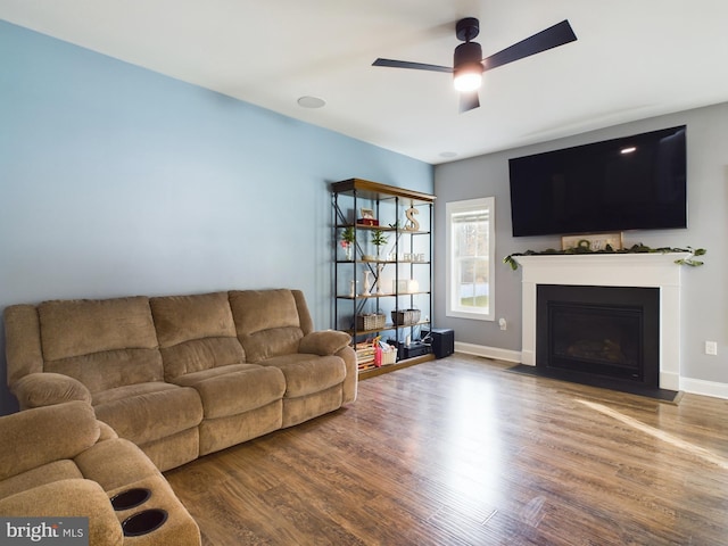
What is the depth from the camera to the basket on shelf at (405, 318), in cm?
502.7
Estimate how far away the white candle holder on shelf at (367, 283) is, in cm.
470.3
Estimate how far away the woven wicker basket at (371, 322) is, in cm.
460.9
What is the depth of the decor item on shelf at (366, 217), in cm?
468.2
